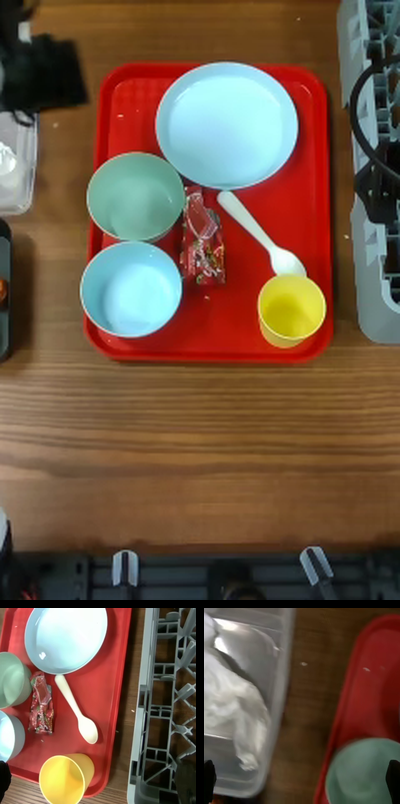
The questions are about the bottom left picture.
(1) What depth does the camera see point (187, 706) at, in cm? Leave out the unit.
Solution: 29.5
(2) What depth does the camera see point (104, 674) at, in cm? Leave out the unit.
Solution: 34.2
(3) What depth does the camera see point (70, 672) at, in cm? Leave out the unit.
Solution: 34.0
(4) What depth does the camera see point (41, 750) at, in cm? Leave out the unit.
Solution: 36.7
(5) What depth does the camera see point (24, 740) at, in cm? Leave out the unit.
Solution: 37.5
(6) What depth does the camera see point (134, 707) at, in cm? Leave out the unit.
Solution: 32.4
